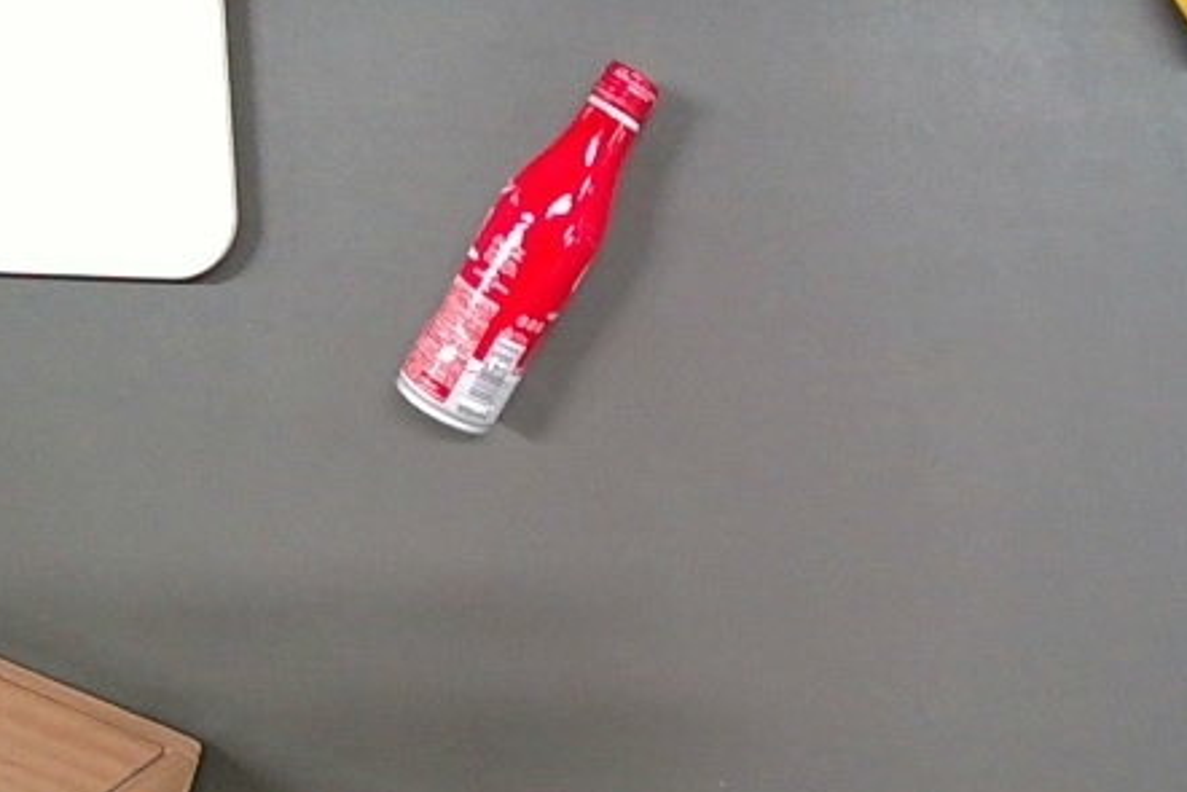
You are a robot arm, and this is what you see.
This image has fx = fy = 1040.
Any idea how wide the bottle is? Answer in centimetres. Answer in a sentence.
In reality, the bottle is 5.0cm wide.
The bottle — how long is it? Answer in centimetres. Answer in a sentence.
The longest visible dimension of the bottle is 18.4cm.
